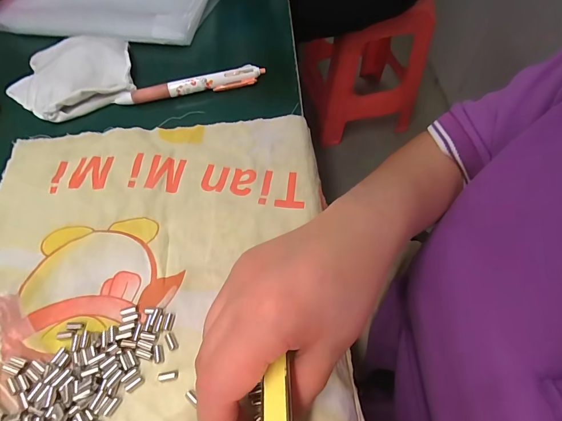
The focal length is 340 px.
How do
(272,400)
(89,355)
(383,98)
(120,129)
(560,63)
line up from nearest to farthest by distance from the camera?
(272,400) → (89,355) → (560,63) → (120,129) → (383,98)

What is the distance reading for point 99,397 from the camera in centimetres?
19.4

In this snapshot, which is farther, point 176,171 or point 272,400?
point 176,171

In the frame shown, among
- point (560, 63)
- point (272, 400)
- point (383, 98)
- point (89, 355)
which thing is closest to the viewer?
point (272, 400)

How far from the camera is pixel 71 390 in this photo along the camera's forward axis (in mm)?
196

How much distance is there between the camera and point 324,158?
4.483 feet

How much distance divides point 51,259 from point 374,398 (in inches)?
12.05

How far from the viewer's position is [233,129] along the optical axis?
1.005 ft

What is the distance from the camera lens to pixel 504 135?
239 mm

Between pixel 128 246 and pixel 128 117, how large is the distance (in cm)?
13.6

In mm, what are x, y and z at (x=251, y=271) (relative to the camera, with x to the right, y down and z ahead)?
(-15, 31, 173)

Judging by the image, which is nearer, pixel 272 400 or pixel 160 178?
pixel 272 400

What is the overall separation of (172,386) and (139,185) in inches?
6.04

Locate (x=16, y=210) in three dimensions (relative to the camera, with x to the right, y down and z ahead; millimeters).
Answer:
(-208, 0, 267)

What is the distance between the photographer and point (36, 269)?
0.789 feet

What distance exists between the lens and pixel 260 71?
0.33 meters

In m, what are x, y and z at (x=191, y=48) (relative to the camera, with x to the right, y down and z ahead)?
(-0.101, -0.183, 0.383)

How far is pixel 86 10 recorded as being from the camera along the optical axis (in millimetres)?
374

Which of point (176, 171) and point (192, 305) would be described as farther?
point (176, 171)

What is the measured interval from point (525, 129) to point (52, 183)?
0.35 m

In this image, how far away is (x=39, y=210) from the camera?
26.6cm

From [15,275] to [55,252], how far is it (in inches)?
1.11

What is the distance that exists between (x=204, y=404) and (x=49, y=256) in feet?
0.57
